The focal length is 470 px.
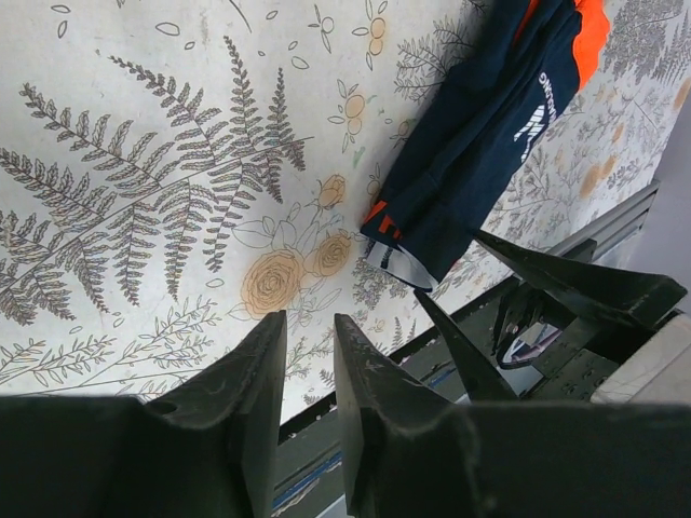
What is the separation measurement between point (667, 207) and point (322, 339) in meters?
0.654

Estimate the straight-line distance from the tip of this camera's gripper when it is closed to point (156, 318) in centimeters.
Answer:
9.0

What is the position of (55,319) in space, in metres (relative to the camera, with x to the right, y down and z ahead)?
(-0.112, 0.023, 0.170)

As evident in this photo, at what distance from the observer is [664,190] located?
0.705 m

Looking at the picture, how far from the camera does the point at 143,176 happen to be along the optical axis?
0.564ft

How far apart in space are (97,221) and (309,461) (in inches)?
10.07

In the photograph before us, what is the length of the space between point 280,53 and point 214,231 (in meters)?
0.081

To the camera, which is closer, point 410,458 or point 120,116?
point 410,458

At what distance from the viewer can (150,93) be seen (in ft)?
0.529

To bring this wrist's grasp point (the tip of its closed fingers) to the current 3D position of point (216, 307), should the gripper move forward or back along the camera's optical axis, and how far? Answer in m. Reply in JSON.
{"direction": "forward", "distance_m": 0.075}

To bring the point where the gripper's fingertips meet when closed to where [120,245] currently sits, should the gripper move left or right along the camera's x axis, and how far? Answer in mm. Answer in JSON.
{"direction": "left", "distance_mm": 76}

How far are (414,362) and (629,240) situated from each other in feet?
1.618

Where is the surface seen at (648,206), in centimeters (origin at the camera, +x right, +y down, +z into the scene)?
(45.2, -7.8, 72.3)

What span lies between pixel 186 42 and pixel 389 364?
136 mm

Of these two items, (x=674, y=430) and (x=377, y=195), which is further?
(x=377, y=195)

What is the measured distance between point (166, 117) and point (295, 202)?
79 mm

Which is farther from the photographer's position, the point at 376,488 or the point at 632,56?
the point at 632,56

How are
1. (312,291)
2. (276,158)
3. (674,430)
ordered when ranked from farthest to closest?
(312,291), (276,158), (674,430)

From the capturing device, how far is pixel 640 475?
3.2cm

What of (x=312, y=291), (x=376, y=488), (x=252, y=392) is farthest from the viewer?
(x=312, y=291)

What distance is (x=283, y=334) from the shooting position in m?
0.133

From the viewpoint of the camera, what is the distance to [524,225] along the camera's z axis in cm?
43.8

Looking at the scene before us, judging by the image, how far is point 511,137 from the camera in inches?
10.83

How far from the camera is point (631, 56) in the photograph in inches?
17.44

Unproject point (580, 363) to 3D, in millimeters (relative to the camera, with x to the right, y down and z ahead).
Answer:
(109, 49, 222)

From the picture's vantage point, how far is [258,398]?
0.082 metres

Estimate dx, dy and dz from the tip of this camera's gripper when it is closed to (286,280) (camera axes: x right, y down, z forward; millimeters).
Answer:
(-20, -9, 101)
